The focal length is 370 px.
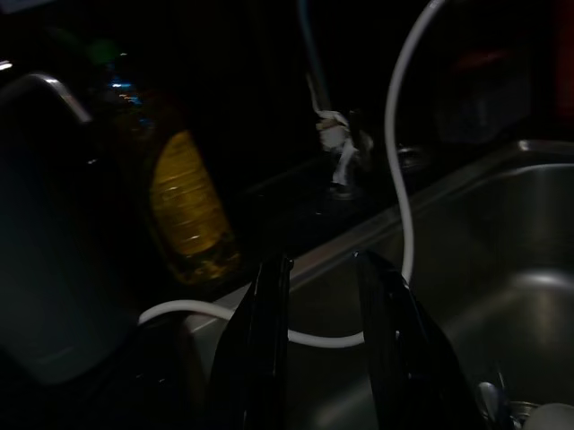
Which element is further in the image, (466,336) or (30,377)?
(466,336)

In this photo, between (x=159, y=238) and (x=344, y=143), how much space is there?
0.241 m

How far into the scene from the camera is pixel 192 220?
407 mm

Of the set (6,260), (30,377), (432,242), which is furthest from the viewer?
(432,242)

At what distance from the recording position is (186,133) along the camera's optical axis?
1.256ft

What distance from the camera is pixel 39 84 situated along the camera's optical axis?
21.8 cm

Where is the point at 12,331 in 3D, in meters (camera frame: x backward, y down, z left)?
(-0.304, 0.102, 0.234)

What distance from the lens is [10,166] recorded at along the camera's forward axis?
28.1 cm

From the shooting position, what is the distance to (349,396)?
0.450m

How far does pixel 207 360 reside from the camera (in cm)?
35.6

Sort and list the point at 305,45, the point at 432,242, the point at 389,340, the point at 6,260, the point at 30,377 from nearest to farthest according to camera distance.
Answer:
the point at 389,340 → the point at 6,260 → the point at 30,377 → the point at 305,45 → the point at 432,242

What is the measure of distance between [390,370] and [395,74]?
37.2cm

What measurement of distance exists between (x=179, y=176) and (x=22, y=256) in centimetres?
15.6

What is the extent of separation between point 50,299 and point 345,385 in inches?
13.39

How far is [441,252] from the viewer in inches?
19.27

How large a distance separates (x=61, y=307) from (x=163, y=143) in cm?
17.7

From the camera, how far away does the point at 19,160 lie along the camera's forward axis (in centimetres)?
28.9

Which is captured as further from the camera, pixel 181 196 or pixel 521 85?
pixel 521 85

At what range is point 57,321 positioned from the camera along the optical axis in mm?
312

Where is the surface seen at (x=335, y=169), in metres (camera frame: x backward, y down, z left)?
(-0.441, -0.049, -0.055)

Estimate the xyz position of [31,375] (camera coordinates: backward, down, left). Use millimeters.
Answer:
(-334, 154, 240)

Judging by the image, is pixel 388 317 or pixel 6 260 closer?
pixel 388 317

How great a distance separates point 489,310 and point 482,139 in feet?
0.803
